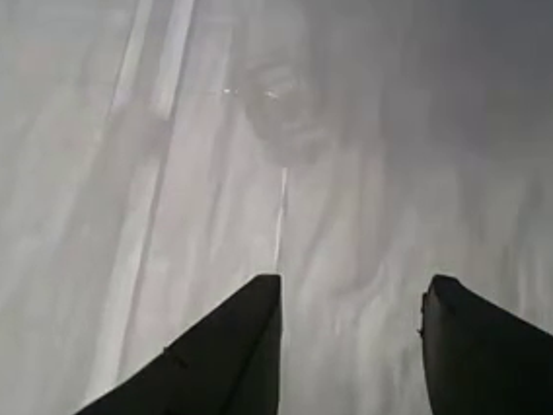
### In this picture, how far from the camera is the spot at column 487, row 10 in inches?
6.7 inches.

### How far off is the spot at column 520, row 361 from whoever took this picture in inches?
2.8 inches.

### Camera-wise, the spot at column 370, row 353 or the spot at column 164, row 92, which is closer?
The spot at column 370, row 353.

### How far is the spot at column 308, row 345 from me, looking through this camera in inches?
5.2 inches.

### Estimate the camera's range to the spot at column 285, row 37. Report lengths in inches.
6.6 inches.

